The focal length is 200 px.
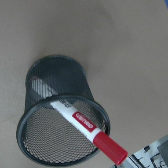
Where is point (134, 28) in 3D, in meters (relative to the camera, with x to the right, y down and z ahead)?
(0.064, -0.071, 0.266)

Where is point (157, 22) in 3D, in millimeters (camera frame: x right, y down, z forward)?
(93, -78, 269)

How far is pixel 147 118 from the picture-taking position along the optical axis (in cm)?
35.6

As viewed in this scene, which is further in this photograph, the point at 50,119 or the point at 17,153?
the point at 17,153

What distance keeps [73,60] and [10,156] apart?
8.09 inches

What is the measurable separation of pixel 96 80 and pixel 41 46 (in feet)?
0.309

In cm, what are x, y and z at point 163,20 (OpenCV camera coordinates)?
(10.0, -8.1, 26.9)

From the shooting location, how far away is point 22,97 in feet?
0.940

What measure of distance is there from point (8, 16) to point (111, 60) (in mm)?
144

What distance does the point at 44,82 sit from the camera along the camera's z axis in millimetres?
210

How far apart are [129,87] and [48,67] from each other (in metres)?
0.137

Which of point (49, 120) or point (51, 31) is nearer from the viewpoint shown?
point (51, 31)

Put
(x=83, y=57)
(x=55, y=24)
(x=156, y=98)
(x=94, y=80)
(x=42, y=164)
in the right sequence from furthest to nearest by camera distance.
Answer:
(x=156, y=98)
(x=94, y=80)
(x=83, y=57)
(x=55, y=24)
(x=42, y=164)

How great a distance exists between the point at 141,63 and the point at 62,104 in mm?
137

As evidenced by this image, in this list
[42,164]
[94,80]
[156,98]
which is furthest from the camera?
[156,98]

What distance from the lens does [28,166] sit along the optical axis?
0.361m

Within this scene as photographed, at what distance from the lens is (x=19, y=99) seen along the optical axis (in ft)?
0.942

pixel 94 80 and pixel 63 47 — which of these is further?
pixel 94 80

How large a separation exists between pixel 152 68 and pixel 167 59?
0.024 metres

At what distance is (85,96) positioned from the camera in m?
0.189

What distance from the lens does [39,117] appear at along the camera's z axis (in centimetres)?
26.8

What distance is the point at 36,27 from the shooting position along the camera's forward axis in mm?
238

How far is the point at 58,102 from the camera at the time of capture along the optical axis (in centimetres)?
22.6
